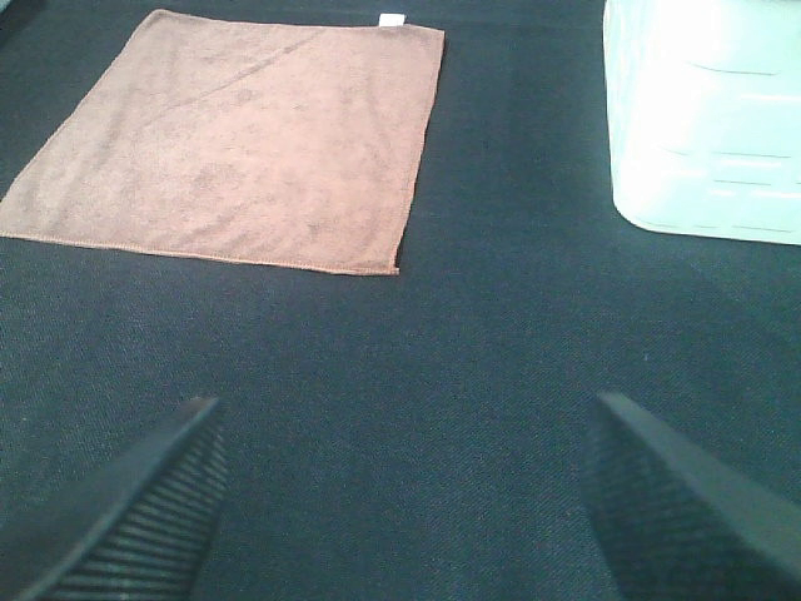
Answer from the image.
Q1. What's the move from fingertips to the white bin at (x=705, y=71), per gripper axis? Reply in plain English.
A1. Go 18.0 cm right, 5.4 cm up and 27.5 cm forward.

